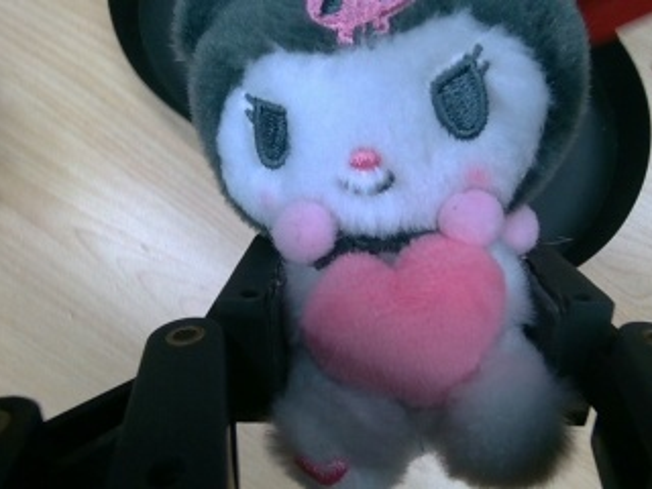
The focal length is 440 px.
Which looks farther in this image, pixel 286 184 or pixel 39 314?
pixel 39 314

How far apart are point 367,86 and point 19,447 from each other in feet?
0.221

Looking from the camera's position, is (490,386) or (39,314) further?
(39,314)

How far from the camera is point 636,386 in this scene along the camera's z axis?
58 mm

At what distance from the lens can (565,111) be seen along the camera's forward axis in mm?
74

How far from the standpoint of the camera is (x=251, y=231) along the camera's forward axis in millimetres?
260

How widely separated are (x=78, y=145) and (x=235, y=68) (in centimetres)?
23.4

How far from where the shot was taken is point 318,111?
0.074 metres

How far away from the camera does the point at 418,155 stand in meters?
0.073

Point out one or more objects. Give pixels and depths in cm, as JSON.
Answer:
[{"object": "small stuffed toy", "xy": [386, 204], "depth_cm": 7.5}, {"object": "pink heart", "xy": [406, 310], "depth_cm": 7.2}]

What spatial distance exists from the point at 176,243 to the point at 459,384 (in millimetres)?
224

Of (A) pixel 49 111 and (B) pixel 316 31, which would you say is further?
(A) pixel 49 111

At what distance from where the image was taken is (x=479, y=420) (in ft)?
0.227

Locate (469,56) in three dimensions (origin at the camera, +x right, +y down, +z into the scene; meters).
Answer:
(0.023, -0.030, 0.069)

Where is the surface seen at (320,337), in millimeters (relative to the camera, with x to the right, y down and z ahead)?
(-1, 16, 76)

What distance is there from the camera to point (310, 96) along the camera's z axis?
0.074m

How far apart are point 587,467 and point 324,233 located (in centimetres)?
26.0

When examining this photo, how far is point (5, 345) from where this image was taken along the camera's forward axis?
281 millimetres
